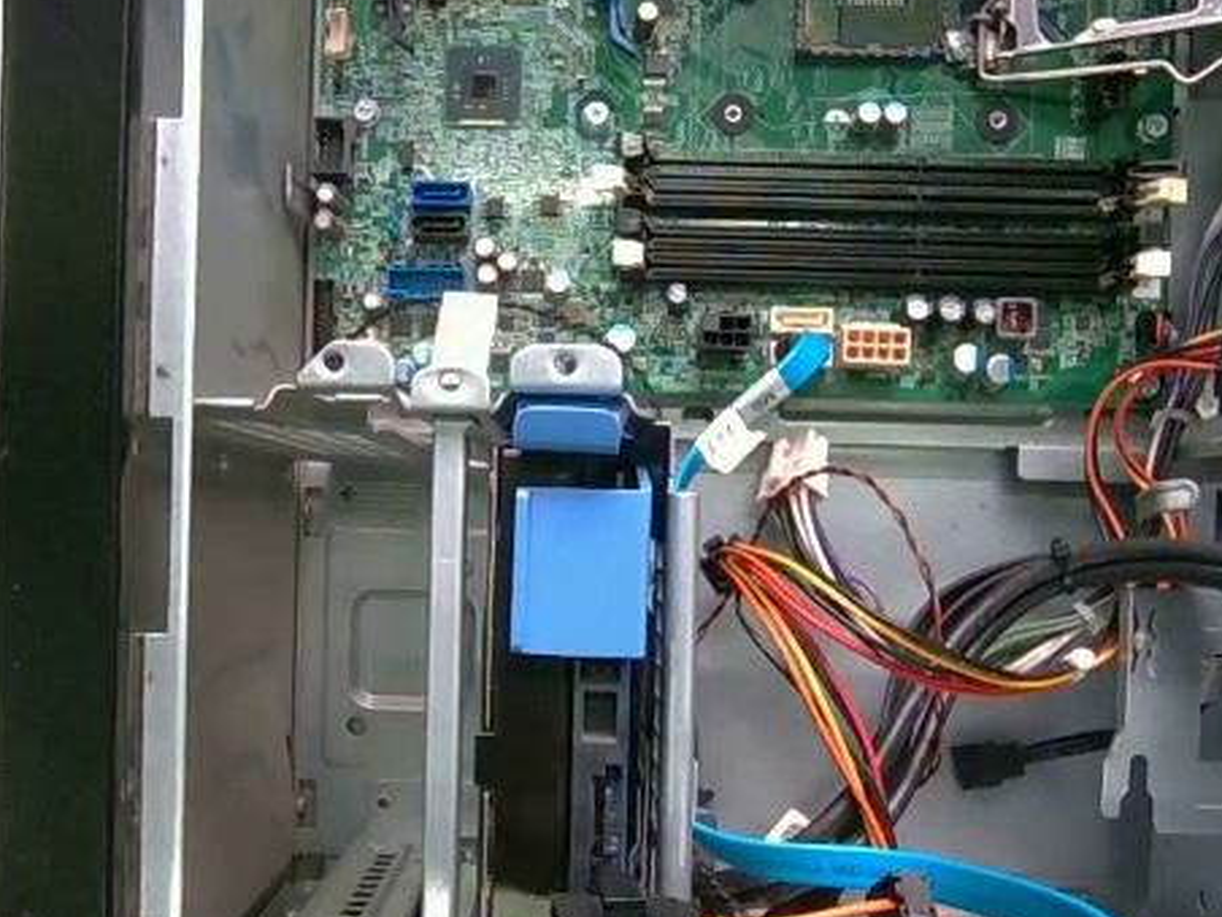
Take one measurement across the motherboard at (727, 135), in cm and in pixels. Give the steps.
Real size: about 24.3 cm
Endpoints: (317, 132), (1174, 139)
Size in pixels = sqrt((1174 - 317)^2 + (139 - 132)^2) = 857 px
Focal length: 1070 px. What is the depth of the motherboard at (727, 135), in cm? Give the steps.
Depth = focal length * real size / size in pixels = 1070 * 24.3 / 857 = 30.3 cm
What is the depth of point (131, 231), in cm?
15.3
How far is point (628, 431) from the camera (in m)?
0.168
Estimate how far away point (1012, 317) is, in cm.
29.6
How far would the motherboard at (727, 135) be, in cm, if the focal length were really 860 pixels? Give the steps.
Depth = focal length * real size / size in pixels = 860 * 24.3 / 857 = 24.4 cm
